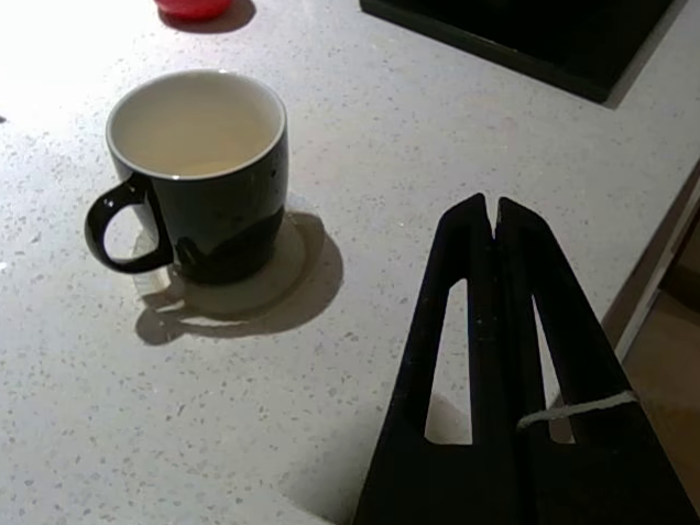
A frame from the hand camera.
Q1. is pixel (487, 171) further away than 110 centimeters from cam
Yes or no?
A1. no

Q2. From the camera, how far is pixel (255, 315) in cm? Round it. Digits only.
A2. 42

Q3. Give the depth of pixel (523, 93) relative to the camera. Measure in cm. Round it. Digits only.
A3. 55

Q4. How much distance separates the camera from pixel (673, 389) in cm? Round it. Digits only.
A4. 126

Q5. how far away is pixel (689, 465) from the camera in this shot
Measure in cm. Round it. Digits only.
A5. 117

Q6. How far does pixel (680, 375) lie from the point of view of this shot in cm? Round it. Digits only.
A6. 127

Q7. Estimate how far from the lens pixel (70, 51) is. Measure in cm. Round it. Digits only.
A7. 59

